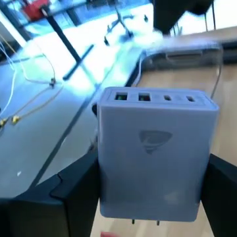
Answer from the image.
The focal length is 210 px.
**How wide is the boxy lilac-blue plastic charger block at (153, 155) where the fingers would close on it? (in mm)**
My estimate is 45 millimetres.

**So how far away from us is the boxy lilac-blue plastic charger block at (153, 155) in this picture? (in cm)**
The depth is 8.6 centimetres.

